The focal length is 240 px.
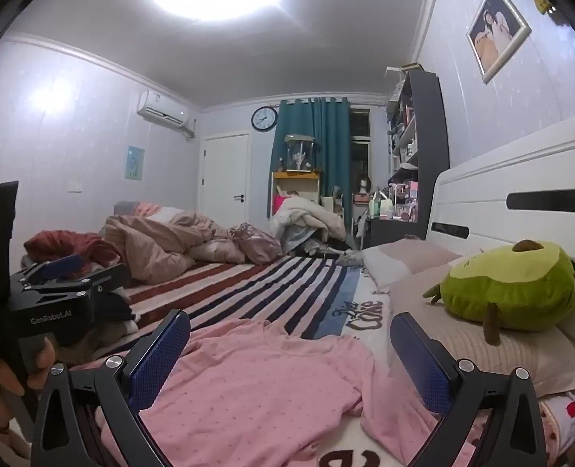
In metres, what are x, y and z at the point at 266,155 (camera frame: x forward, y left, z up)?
(3.393, 0.314, 1.163)

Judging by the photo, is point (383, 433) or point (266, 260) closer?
point (383, 433)

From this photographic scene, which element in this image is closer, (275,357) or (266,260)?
(275,357)

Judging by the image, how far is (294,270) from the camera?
4.010 feet

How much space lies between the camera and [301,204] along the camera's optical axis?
211.3cm

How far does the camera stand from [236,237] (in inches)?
50.46

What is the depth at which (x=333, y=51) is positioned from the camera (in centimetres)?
206.1

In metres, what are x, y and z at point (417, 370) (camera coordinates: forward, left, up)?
(0.075, -0.053, -0.055)

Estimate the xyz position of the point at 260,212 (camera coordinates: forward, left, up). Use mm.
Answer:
(3455, 400, 308)

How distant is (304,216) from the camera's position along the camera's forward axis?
80.17 inches

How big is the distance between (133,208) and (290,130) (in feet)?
8.376

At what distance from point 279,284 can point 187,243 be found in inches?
19.85

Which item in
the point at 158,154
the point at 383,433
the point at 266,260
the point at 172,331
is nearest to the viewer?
the point at 172,331

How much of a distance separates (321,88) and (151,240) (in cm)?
318.7

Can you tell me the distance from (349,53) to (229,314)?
2828mm

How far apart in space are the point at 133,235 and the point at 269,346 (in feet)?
2.103

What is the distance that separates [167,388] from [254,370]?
0.559 ft

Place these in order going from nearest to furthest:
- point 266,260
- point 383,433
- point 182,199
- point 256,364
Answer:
1. point 383,433
2. point 256,364
3. point 266,260
4. point 182,199

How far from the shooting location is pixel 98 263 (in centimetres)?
42.3

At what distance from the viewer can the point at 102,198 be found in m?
1.960

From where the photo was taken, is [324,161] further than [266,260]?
Yes

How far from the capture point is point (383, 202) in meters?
2.039

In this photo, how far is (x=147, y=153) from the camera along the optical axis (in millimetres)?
2586
